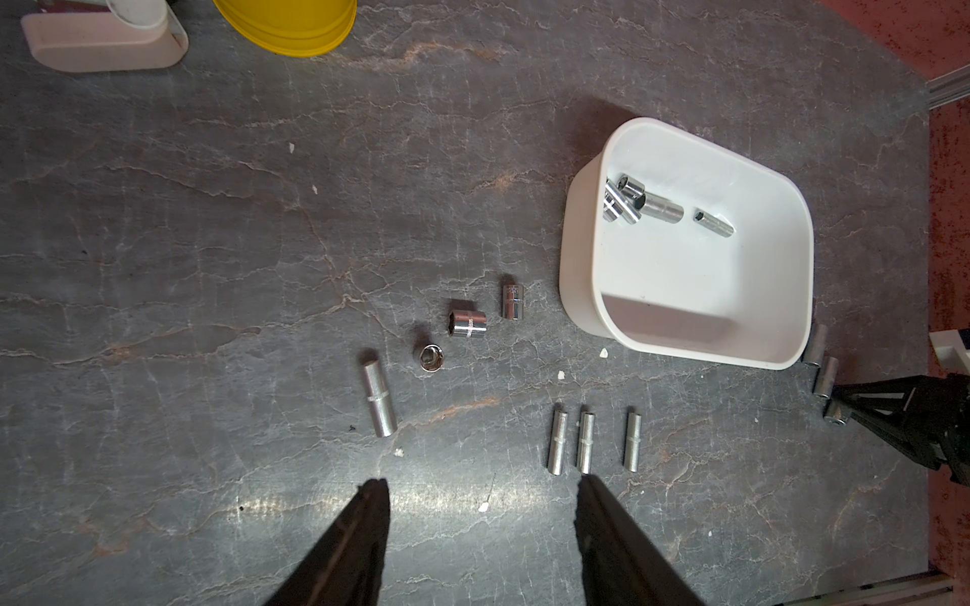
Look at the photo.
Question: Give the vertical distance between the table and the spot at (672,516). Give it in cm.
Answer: 0.0 cm

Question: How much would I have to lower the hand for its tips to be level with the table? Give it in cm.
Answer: 16.4 cm

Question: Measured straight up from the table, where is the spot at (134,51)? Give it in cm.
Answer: 1.8 cm

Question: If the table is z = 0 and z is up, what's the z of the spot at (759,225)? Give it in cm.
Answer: 3.0 cm

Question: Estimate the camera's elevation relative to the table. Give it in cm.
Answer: 25.6 cm

